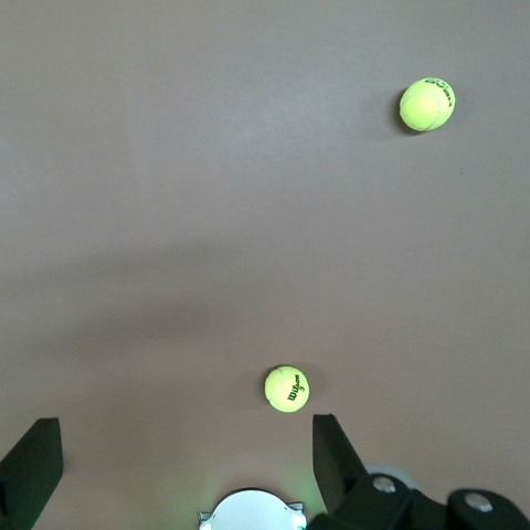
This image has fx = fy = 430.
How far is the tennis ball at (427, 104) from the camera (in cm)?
55.6
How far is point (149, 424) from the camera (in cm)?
72.8
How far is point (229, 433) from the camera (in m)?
0.727
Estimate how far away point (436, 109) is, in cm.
54.8
